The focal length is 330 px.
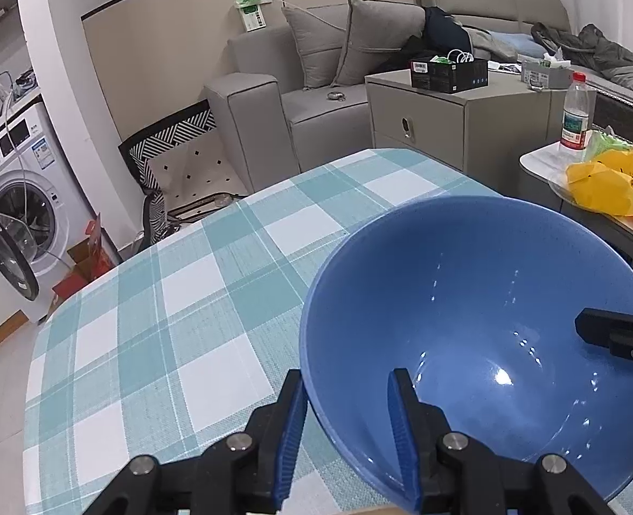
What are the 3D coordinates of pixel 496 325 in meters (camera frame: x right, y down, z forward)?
(0.111, 0.041, 0.179)

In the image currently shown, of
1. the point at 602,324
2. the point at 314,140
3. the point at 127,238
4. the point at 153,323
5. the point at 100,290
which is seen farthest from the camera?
the point at 127,238

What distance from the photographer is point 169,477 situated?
64 mm

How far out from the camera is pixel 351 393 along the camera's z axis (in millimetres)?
138

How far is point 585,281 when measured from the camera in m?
0.138

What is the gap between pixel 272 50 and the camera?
145.3 cm

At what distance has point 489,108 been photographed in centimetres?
62.4

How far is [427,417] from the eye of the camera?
0.085 metres

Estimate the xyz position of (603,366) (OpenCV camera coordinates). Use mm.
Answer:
(149, 53, 116)

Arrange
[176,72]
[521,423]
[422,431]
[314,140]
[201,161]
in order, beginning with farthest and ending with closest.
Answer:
1. [201,161]
2. [176,72]
3. [314,140]
4. [521,423]
5. [422,431]

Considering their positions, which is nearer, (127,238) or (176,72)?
(127,238)

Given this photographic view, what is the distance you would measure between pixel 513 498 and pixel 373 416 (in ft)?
0.306

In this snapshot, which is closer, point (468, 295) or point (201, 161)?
point (468, 295)

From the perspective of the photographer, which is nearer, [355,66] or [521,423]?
[521,423]

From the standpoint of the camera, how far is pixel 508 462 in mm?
61

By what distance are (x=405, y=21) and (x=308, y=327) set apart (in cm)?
157.3

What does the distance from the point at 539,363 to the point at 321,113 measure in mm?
1137

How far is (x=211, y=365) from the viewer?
0.908ft

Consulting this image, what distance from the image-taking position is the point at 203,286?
0.364 metres

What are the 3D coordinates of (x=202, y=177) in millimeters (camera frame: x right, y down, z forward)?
(-664, -471, 1812)

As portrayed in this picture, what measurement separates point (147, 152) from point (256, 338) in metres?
1.697

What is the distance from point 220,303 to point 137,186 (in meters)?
1.585

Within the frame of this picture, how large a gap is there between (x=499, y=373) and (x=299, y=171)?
1.148 meters
